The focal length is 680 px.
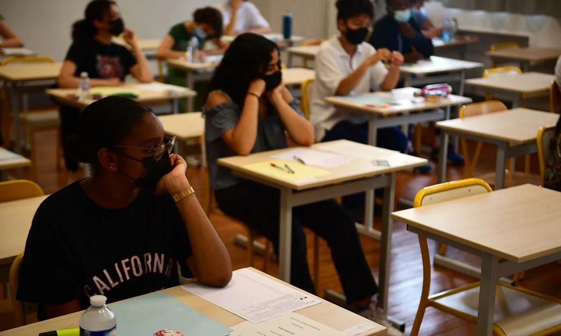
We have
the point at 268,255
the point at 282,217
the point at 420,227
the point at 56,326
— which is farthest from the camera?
the point at 268,255

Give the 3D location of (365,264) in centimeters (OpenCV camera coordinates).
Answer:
(36, 41, 288)

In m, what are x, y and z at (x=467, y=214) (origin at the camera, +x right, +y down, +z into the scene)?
(0.65, 0.16, 2.38)

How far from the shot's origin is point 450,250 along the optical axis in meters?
3.90

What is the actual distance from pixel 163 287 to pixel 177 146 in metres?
2.09

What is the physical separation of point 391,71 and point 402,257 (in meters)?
1.30

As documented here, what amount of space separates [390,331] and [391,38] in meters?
3.02

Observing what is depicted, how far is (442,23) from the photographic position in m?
7.92

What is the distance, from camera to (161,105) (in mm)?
4621

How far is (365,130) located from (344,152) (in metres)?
1.17

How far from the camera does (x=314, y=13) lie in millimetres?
8906

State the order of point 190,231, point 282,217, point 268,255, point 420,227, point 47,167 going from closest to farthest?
point 190,231 < point 420,227 < point 282,217 < point 268,255 < point 47,167

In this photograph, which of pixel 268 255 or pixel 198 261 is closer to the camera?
pixel 198 261

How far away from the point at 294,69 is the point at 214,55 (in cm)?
73

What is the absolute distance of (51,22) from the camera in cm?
791

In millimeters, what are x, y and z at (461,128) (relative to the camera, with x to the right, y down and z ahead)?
(948, -209, 3572)

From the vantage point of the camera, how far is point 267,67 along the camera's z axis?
315 centimetres

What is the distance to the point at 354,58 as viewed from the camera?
432 centimetres

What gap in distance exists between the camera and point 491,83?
4.86 metres

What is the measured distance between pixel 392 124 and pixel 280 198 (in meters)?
1.53

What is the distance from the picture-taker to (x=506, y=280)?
11.3 feet

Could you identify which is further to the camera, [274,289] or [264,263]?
[264,263]
